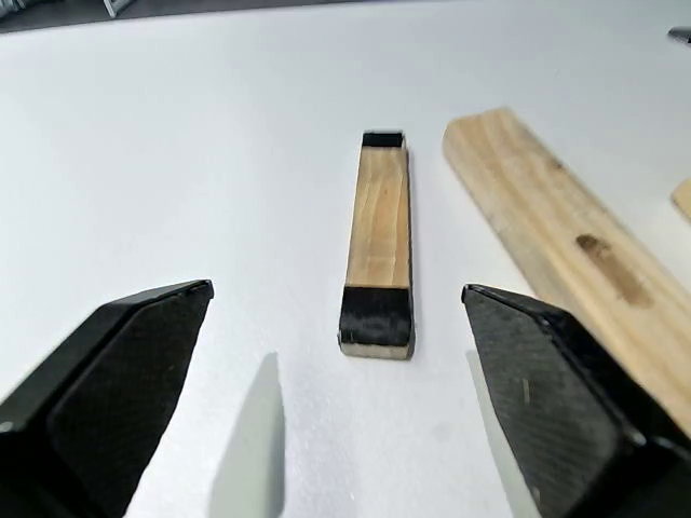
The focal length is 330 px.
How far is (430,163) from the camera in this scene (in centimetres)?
18.1

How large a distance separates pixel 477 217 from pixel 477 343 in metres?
0.085

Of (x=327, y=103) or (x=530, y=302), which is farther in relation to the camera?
(x=327, y=103)

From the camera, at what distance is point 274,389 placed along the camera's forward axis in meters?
0.113

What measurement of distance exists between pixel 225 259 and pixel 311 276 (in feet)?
0.135

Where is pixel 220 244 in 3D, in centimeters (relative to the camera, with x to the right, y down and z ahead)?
(-5.9, -1.5, 15.3)

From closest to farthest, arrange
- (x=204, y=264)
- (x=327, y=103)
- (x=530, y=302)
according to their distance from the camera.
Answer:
1. (x=530, y=302)
2. (x=204, y=264)
3. (x=327, y=103)

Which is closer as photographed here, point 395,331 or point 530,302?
point 530,302

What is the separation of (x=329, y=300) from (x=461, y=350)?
0.177 feet

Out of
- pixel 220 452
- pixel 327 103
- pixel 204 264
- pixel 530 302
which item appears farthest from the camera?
pixel 327 103

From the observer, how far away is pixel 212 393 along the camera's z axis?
11.4 cm

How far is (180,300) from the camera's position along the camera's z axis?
0.273ft

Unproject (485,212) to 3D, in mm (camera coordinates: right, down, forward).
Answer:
(66, -31, 156)

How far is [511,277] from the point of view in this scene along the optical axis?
13.7 centimetres

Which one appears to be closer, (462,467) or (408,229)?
(462,467)

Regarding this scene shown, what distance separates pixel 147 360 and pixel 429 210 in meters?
0.133

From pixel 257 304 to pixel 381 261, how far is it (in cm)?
5.3

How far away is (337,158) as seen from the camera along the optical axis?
18.6cm

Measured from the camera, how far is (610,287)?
0.361 feet

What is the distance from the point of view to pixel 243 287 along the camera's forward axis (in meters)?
0.138

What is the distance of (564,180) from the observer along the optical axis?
142 millimetres

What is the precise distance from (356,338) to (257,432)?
0.044m

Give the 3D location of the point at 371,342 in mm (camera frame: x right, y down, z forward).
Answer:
(9, 23, 114)
